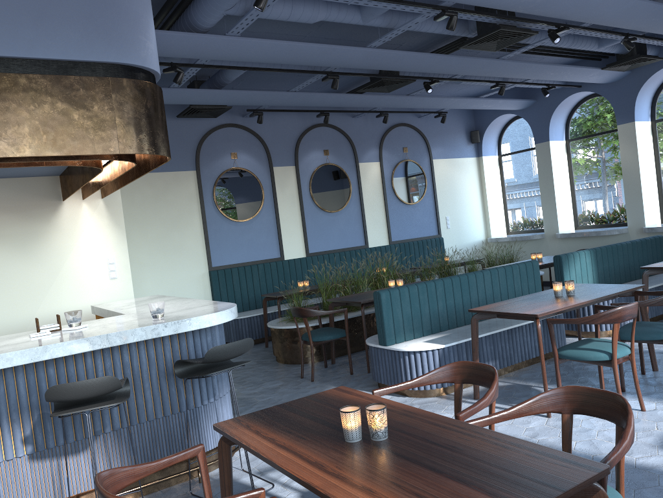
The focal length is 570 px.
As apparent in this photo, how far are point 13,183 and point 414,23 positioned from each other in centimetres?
441

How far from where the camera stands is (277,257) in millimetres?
9349

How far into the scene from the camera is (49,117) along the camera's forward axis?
3524mm

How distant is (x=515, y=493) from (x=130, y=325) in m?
2.68

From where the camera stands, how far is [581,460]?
176 cm

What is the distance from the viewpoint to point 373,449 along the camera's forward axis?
204 cm

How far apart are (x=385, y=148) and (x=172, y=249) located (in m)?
4.41

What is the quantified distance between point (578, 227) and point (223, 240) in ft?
21.5

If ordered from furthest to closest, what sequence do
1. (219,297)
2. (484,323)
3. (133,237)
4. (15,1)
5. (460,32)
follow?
(219,297)
(133,237)
(460,32)
(484,323)
(15,1)

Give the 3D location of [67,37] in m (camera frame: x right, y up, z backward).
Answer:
(-1.65, 1.32, -3.60)

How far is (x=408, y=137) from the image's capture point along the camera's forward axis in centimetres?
1094

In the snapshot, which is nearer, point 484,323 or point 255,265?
point 484,323

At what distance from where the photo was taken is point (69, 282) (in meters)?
6.21

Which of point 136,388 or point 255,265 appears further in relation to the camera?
point 255,265

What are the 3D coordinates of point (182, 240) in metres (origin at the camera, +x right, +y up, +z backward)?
(-2.21, 0.13, -8.52)

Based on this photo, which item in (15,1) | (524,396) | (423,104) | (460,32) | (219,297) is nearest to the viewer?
(15,1)

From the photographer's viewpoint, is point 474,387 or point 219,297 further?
point 219,297

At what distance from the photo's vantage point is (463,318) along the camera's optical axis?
565 cm

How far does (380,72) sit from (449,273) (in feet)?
10.1

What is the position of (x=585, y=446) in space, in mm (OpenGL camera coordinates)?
(1603, -1244, -3622)

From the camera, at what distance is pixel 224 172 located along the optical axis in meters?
8.89

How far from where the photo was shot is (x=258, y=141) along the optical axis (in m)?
9.24

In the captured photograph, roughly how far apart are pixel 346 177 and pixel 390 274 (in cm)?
260
